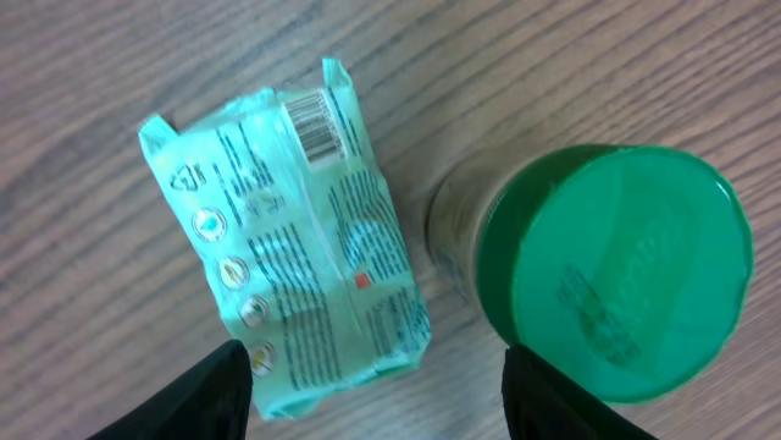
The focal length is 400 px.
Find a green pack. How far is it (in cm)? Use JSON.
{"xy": [293, 245], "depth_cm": 13.9}
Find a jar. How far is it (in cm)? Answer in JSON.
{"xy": [610, 269], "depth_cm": 9.5}
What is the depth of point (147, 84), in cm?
14.9
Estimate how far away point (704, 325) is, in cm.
10.0
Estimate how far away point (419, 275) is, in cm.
17.6
